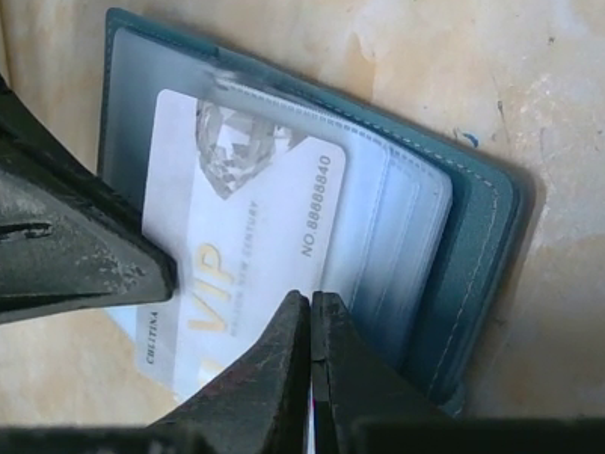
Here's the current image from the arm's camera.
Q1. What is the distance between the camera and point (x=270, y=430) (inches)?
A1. 2.9

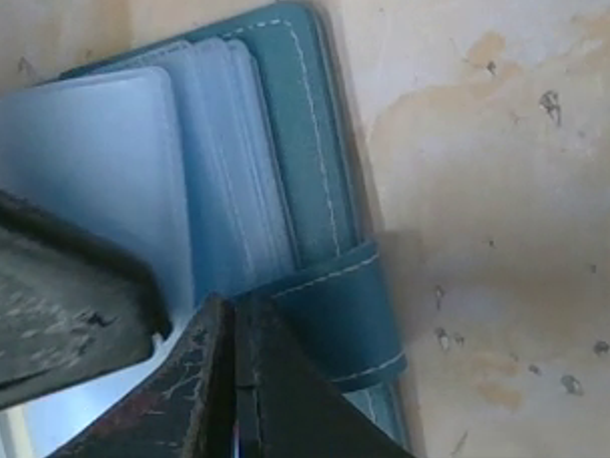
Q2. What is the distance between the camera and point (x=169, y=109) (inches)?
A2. 6.0

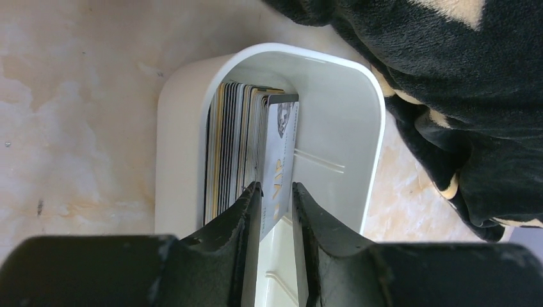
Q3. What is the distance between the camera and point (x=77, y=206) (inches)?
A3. 5.8

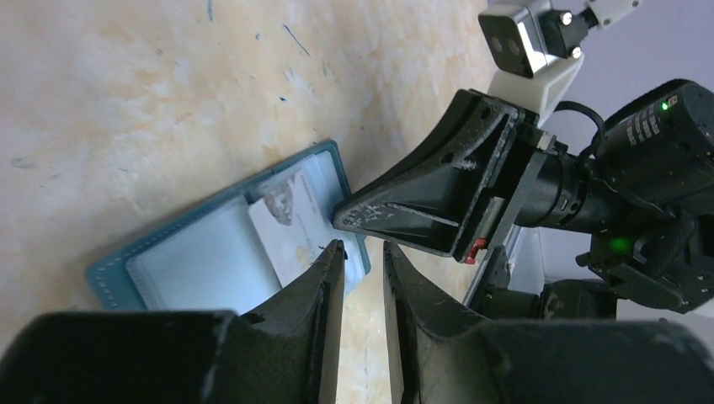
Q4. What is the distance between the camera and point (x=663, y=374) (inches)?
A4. 1.2

